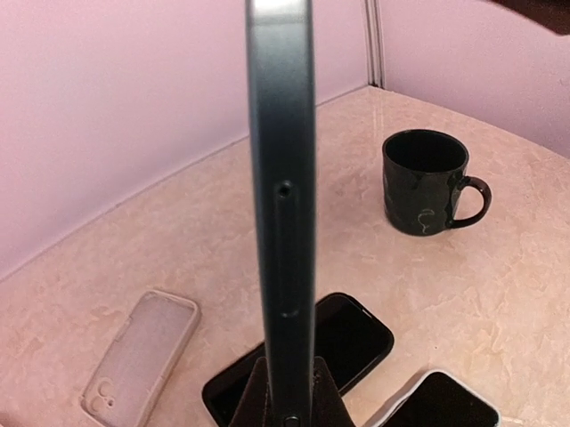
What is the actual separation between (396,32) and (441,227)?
54.1 cm

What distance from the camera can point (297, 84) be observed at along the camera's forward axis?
1.76 inches

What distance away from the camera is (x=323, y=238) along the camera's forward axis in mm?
339

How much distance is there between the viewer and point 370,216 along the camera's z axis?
0.352 meters

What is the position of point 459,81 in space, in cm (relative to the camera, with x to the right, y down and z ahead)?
(36.1, -27.7, 54.8)

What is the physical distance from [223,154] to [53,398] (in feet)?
1.455

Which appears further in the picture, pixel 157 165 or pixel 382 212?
pixel 157 165

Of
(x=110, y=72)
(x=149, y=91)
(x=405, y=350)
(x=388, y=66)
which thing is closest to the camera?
(x=405, y=350)

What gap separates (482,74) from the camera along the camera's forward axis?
0.492m

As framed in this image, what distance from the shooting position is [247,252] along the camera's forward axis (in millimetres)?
344

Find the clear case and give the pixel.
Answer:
[141,357]

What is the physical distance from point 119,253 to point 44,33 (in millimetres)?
344

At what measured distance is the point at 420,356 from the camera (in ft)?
0.718

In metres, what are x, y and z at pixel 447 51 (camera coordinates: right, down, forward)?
(0.334, -0.338, 0.532)

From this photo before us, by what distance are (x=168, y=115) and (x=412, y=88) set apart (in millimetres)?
543

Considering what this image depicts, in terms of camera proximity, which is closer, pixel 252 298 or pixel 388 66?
pixel 252 298

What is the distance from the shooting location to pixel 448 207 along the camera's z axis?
0.286 meters

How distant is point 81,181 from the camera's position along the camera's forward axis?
447 millimetres
